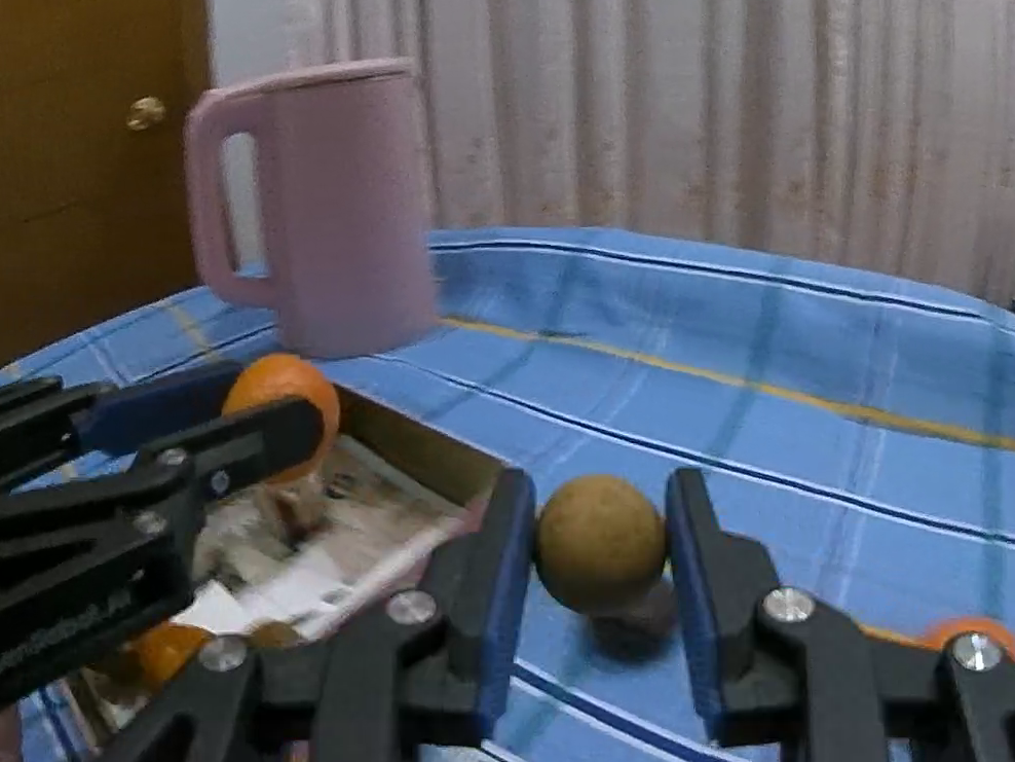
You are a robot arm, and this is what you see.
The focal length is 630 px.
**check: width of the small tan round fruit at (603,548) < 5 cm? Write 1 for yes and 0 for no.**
1

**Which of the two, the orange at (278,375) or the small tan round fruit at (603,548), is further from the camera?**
orange

